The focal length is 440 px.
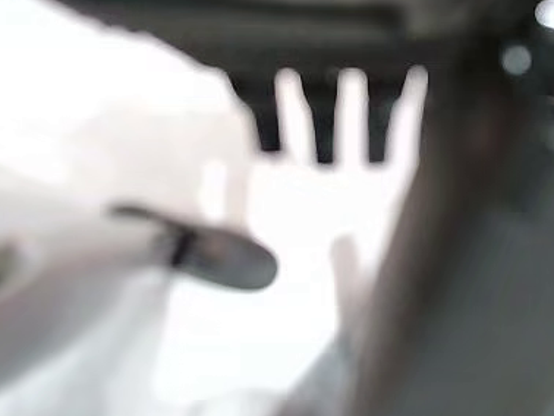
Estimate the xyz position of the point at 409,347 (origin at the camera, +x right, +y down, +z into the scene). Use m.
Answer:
(0.021, 0.023, 0.069)

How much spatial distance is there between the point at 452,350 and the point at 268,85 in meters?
0.091

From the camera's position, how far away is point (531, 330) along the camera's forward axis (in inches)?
2.19

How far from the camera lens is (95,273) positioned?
234 mm

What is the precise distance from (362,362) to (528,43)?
0.068m

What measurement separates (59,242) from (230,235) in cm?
28.4

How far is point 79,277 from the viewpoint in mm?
216

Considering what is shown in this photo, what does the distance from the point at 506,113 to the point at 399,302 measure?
3.6 cm

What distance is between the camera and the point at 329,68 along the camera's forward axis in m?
0.066

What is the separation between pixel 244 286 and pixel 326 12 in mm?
467

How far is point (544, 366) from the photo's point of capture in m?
0.059

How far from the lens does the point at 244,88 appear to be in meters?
0.129

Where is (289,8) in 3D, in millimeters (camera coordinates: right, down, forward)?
(2, -23, 51)

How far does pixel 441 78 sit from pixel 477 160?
1.7cm

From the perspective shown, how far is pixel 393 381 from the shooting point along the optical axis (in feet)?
0.252

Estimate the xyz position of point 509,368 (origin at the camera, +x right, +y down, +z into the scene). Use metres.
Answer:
(0.034, 0.024, 0.061)

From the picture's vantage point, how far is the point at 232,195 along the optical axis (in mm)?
513

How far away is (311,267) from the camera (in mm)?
525
